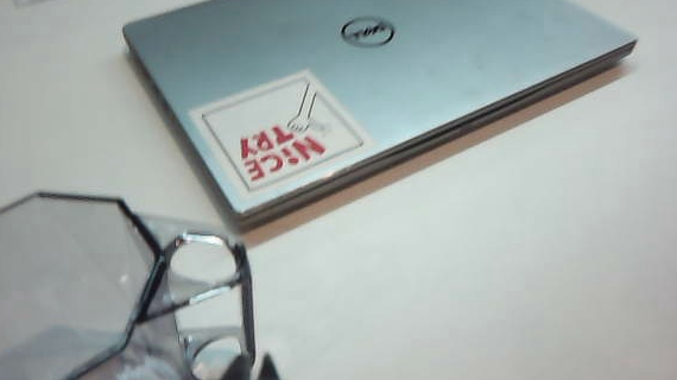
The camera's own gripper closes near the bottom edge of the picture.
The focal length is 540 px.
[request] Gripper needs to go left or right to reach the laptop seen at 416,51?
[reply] It's right for the laptop seen at 416,51.
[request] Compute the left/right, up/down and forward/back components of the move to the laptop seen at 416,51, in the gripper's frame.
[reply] Go 8.5 cm to the right, 4.1 cm down and 31.5 cm forward.
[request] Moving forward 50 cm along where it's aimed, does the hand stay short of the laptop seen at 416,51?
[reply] No
